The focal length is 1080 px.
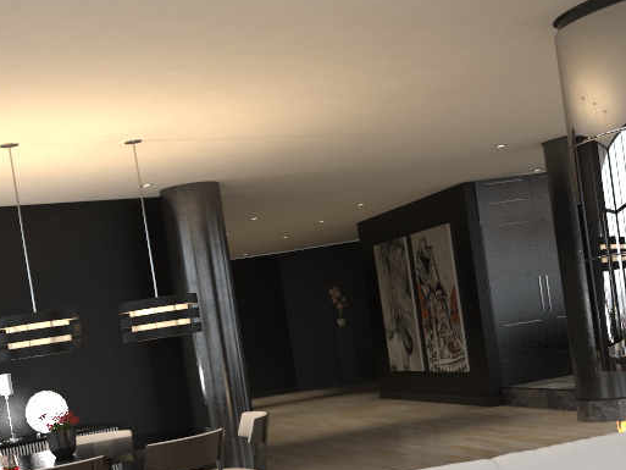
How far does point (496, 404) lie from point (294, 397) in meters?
6.93

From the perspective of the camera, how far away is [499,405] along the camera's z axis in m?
13.2

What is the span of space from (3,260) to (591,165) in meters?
5.27

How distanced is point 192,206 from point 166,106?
328 cm

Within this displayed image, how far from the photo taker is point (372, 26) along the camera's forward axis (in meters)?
5.40

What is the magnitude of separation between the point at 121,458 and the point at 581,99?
3.17 metres

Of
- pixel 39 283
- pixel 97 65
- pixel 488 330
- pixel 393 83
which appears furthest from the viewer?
pixel 488 330

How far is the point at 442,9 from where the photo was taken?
532 centimetres

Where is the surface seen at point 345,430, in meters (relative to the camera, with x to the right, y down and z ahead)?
(0.40, 2.33, 12.84)

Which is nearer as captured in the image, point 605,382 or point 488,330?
point 605,382

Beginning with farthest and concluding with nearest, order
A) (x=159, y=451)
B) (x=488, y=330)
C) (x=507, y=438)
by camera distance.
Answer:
(x=488, y=330) → (x=507, y=438) → (x=159, y=451)

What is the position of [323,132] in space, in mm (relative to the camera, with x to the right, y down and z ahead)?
(71, -744, 8177)

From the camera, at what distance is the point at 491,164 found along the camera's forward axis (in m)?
12.0

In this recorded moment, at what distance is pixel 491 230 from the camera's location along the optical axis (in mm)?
13401

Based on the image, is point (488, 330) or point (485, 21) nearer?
point (485, 21)

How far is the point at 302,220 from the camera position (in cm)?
1502

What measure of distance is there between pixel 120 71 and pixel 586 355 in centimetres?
661

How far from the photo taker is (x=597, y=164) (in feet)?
18.5

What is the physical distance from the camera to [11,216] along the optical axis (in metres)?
9.17

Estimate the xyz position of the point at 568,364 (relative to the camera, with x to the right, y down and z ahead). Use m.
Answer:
(3.12, 1.60, 13.51)

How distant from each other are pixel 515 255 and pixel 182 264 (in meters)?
5.28

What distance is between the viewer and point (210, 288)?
956cm

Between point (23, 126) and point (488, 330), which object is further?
point (488, 330)
